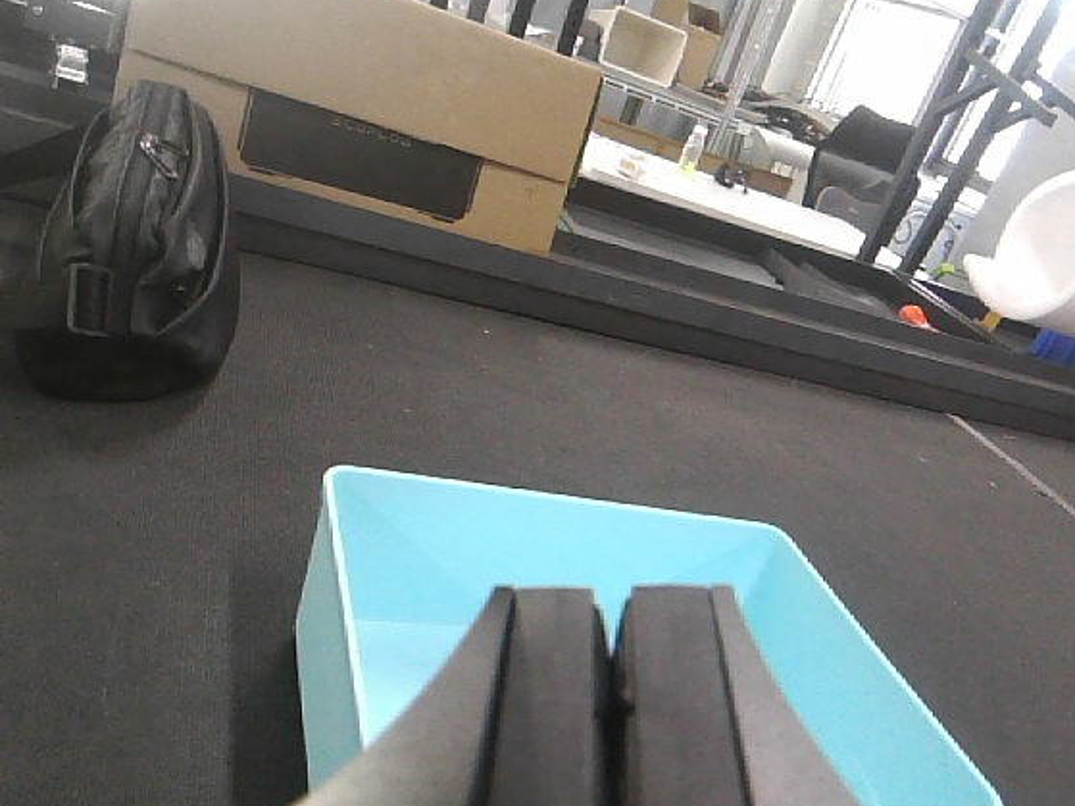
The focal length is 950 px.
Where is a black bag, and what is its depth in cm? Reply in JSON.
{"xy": [129, 314], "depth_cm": 65.2}
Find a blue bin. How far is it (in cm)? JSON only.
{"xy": [412, 549], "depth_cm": 56.3}
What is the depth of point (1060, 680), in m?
0.818
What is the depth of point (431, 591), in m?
0.581
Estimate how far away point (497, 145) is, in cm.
110.8
